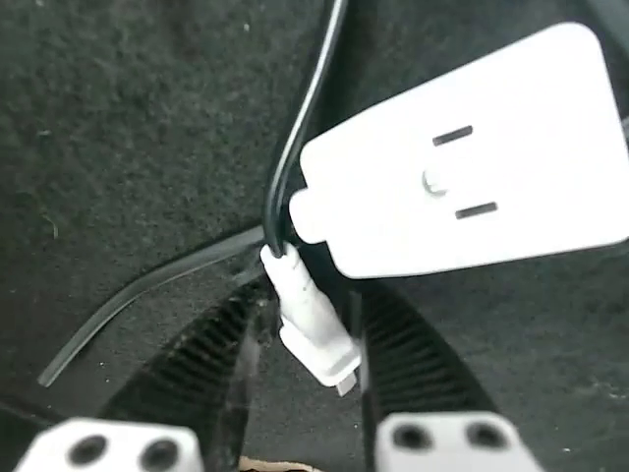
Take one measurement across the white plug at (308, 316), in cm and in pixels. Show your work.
Actual size ≈ 1.7 cm
Edges: (279, 334), (331, 303)
Apparent size = √((331 - 279)² + (334 - 303)²) = 61 px
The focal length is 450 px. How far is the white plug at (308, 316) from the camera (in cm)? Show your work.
Distance from the camera = focal length · actual size / apparent size = 450 · 1.7 / 61 = 12.5 cm
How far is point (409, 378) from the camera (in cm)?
9.1
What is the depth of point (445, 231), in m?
0.07
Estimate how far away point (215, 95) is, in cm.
9.2
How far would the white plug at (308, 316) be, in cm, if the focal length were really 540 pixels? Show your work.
Distance from the camera = focal length · actual size / apparent size = 540 · 1.7 / 61 = 15.0 cm
